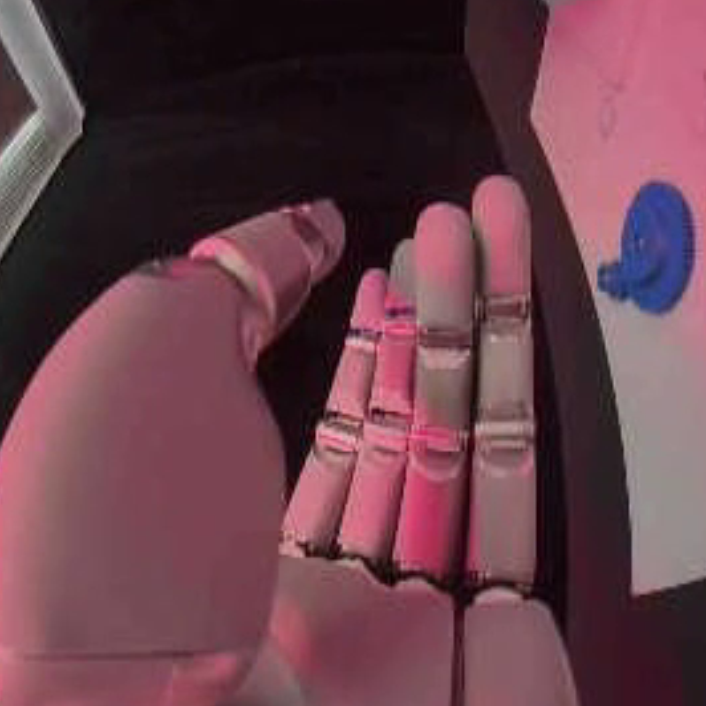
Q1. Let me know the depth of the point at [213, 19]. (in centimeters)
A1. 90.7 cm

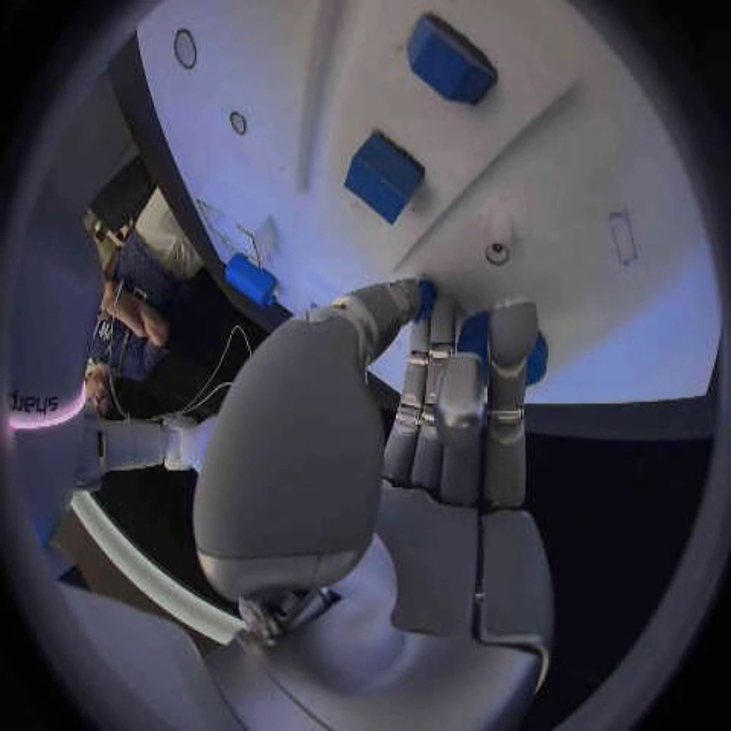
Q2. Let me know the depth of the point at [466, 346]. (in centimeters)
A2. 11.9 cm

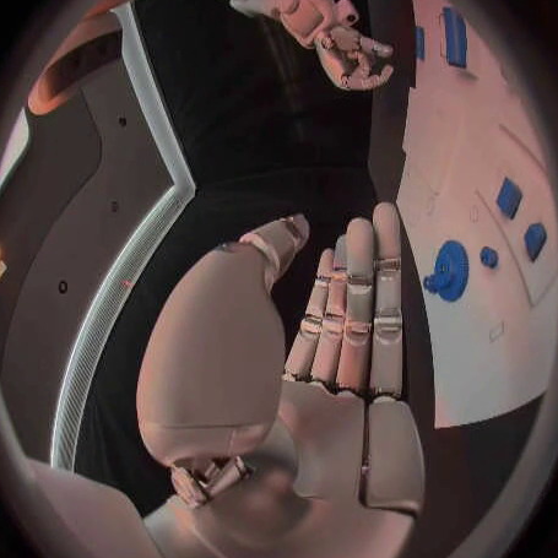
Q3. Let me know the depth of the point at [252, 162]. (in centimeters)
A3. 115.9 cm

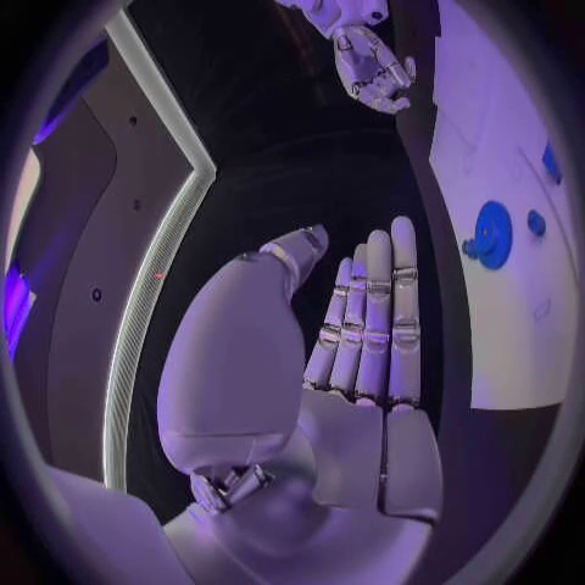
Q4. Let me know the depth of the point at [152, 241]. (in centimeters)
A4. 132.3 cm

